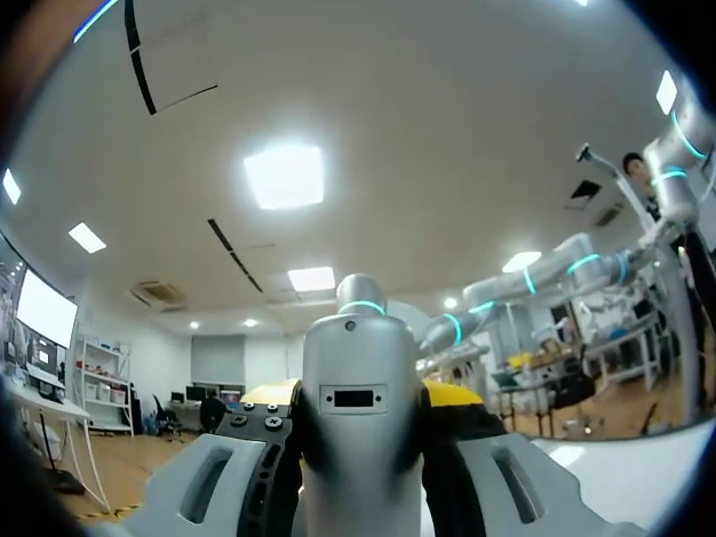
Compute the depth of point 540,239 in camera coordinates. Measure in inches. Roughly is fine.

123 inches

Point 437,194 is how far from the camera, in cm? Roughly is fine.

224 centimetres

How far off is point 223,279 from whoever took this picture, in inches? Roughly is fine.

121 inches

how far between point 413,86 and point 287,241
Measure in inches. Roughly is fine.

78 inches

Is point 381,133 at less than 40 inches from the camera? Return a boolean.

False

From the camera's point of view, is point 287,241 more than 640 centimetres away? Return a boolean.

False

